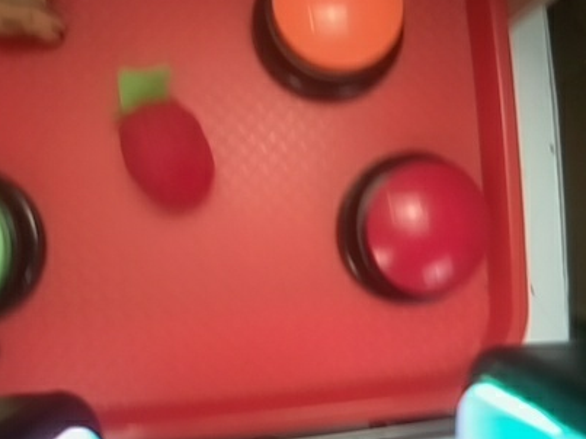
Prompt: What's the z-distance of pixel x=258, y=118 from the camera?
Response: 10.4 in

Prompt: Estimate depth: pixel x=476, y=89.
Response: 11.0 in

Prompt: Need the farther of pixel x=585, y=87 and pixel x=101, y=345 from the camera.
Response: pixel x=585, y=87

